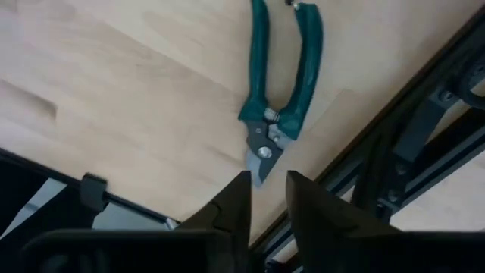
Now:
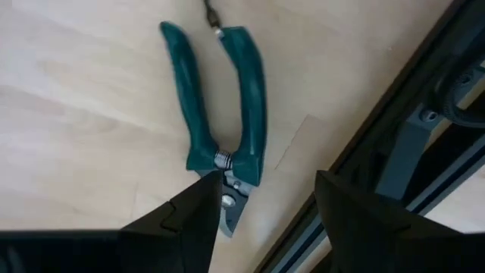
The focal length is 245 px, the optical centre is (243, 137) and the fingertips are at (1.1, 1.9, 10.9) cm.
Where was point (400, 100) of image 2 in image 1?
[425, 82]
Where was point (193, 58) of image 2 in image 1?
[268, 25]
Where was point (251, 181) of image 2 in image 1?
[291, 135]
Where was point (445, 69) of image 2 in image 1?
[464, 58]
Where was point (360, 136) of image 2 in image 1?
[384, 113]
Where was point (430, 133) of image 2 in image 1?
[444, 112]
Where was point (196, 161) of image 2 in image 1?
[248, 112]
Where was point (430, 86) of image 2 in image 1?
[452, 71]
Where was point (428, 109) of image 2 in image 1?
[446, 90]
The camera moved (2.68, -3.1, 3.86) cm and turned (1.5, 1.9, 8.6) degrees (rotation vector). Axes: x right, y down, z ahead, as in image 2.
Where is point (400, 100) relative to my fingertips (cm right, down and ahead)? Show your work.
Same point in image 1: (425, 82)
Lens distortion: small
Without the rotation = (425, 82) rotated by (-1.5, -1.9, -8.6) degrees = (402, 65)
Shift in y = 65 - 100 = -35 px
Pixels from centre = 65 - 137 = -72 px
Depth = (focal length · move down - pixels from centre · move ahead) / shift = (245 · (-3.1) - (-72) · 3.86) / (-35) = (-759.5 - (-277.92)) / (-35) = -481.58 / (-35) = 13.8 cm
Right of the camera = (x - centre x) · depth / focal length = (400 - 243) · 13.8 / 245 = 8.8 cm
Down from the camera = (y - centre y) · depth / focal length = (100 - 137) · 13.8 / 245 = -2.1 cm
Offset = (right, down, depth) - fingertips = (8.8, -2.1, 13.8) - (1.1, 1.9, 10.9) = (7.7, -4.0, 2.9) cm
Would the fingertips close on that exact spot? no
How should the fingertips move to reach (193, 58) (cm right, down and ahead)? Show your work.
Same point in image 1: (268, 25)
Lens distortion: small
Without the rotation = (268, 25) rotated by (-1.5, -1.9, -8.6) degrees = (243, 31)
Shift in x = 243 - 193 = 50 px
Pixels from centre = 243 - 243 = 0 px
Depth = (focal length · move right - pixels from centre · move ahead) / shift = (245 · 2.68 - 0 · 3.86) / 50 = (656.6 - 0) / 50 = 656.6 / 50 = 13.1 cm
Right of the camera = (x - centre x) · depth / focal length = (193 - 243) · 13.1 / 245 = -2.7 cm
Down from the camera = (y - centre y) · depth / focal length = (58 - 137) · 13.1 / 245 = -4.2 cm
Offset = (right, down, depth) - fingertips = (-2.7, -4.2, 13.1) - (1.1, 1.9, 10.9) = (-3.8, -6.1, 2.2) cm
Would the fingertips close on that exact spot? no
